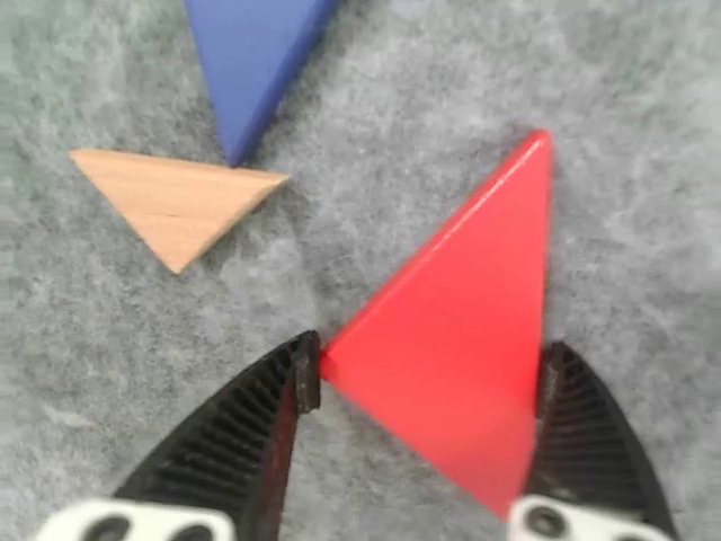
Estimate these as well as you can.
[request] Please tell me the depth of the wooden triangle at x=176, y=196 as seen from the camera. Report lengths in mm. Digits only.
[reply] 124
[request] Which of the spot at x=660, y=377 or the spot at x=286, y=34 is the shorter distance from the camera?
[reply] spot at x=286, y=34
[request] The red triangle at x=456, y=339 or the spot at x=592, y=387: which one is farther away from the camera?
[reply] red triangle at x=456, y=339
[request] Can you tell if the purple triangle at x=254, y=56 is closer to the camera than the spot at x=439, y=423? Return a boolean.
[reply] true
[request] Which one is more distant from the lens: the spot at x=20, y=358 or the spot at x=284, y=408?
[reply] spot at x=20, y=358
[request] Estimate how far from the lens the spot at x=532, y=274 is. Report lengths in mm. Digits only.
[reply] 122
